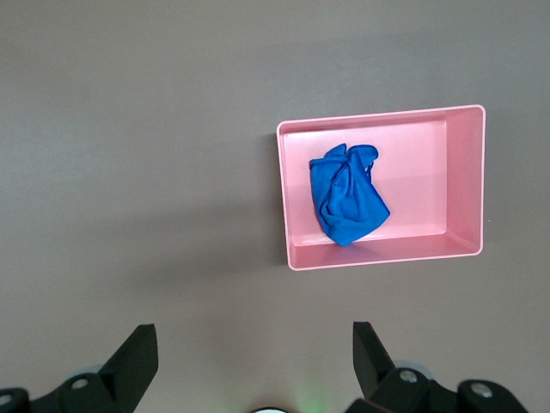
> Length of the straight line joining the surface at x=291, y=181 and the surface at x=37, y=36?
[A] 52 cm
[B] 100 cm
A
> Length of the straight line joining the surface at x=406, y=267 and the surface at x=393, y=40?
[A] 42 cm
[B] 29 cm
A
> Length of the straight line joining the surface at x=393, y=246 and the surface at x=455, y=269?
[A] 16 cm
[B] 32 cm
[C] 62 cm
A
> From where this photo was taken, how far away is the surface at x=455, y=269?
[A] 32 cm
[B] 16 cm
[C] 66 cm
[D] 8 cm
C
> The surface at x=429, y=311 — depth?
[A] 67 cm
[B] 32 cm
A
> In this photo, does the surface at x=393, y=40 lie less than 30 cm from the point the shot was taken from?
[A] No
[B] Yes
A
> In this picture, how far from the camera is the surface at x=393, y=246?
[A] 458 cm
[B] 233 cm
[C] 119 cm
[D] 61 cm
D
